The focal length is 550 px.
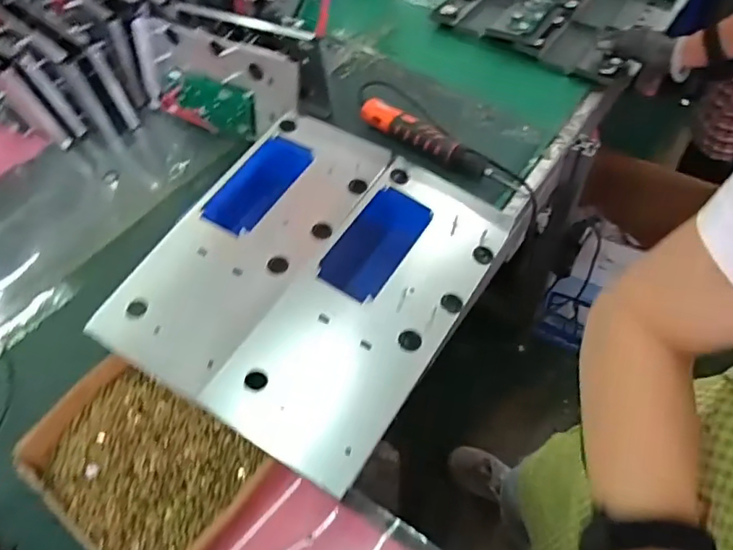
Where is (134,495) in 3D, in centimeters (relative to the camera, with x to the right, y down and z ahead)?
(-23.5, 22.4, 58.5)

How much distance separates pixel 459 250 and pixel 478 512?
904 mm

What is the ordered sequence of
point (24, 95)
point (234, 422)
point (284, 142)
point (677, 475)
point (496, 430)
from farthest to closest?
point (496, 430) > point (24, 95) > point (284, 142) > point (234, 422) > point (677, 475)

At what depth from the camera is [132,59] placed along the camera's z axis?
0.921 m

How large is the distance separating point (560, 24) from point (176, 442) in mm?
961

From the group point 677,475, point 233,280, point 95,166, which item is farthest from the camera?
point 95,166

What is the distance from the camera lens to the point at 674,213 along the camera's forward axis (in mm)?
1259

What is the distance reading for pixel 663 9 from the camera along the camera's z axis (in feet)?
3.502

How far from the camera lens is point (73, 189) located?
3.090 ft

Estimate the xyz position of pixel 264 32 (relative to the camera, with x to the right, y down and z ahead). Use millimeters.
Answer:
(-152, -365, 850)

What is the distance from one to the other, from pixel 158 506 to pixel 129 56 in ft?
2.276

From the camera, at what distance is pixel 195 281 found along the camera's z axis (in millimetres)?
668

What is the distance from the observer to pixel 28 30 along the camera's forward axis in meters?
0.866

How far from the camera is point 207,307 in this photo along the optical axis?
2.137ft

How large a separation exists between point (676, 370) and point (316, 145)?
550 mm

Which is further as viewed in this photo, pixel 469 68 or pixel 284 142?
pixel 469 68

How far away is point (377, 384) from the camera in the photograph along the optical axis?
1.921ft

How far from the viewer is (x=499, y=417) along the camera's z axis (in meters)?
1.433

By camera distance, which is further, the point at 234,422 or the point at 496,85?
the point at 496,85

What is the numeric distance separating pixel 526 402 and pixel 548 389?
6.7 cm

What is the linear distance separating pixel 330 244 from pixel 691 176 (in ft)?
3.040

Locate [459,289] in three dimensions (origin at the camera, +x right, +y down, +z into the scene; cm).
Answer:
(10.9, 1.7, 64.1)

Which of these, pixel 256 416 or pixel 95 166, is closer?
pixel 256 416
